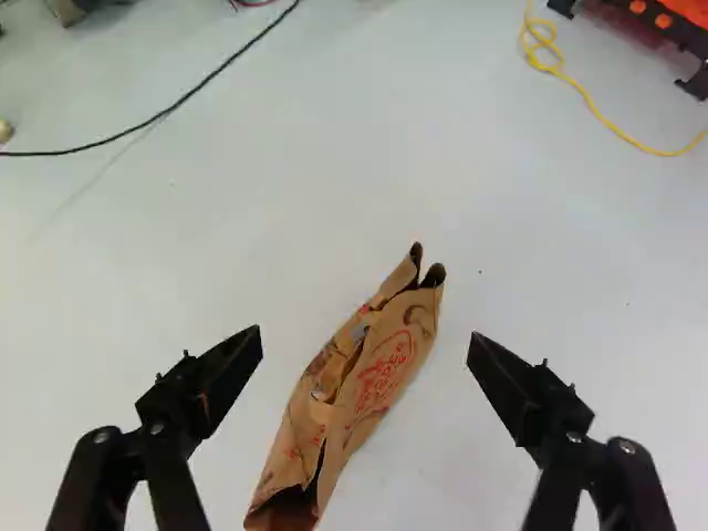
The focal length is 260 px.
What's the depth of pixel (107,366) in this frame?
Approximately 57.9 cm
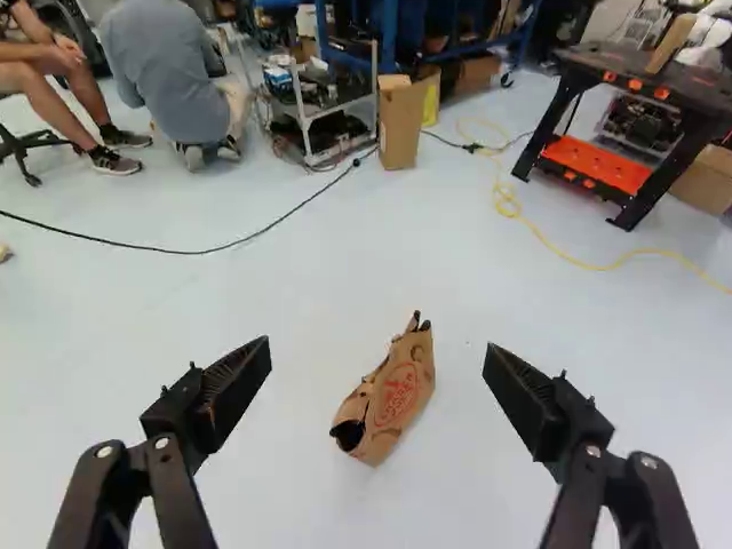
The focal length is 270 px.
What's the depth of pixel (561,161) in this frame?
Approximately 153.9 cm
